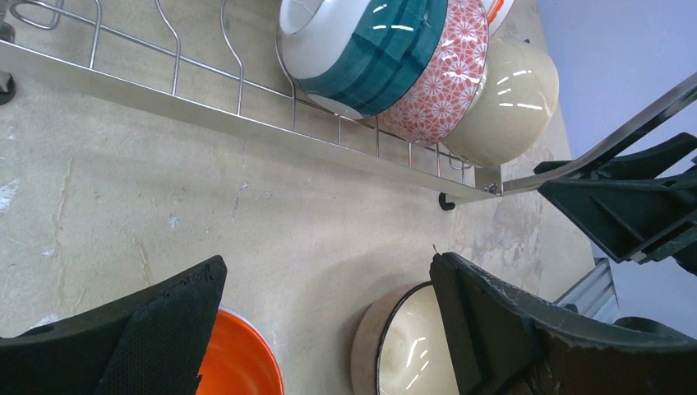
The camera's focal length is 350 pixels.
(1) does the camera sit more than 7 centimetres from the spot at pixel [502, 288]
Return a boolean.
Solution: true
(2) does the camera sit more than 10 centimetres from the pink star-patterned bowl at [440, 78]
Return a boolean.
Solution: true
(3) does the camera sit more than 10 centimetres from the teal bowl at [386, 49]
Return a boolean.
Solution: true
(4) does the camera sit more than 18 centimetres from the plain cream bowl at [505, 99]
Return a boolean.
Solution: true
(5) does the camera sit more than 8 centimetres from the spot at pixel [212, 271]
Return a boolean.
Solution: true
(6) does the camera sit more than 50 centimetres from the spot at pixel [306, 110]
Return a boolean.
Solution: false
